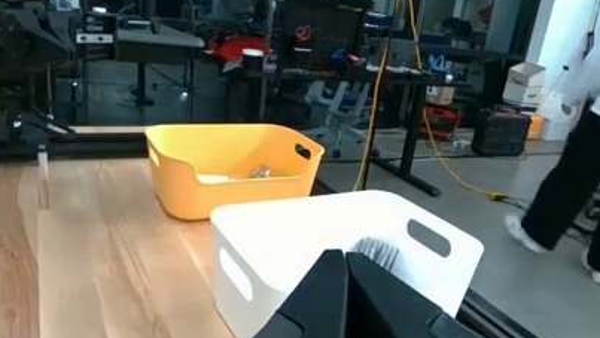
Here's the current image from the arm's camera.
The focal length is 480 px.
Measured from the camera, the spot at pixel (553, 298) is 214 cm away.
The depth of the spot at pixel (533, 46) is 522 cm.
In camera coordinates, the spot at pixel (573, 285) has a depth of 229 cm.
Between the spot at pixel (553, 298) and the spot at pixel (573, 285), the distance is 23 cm.
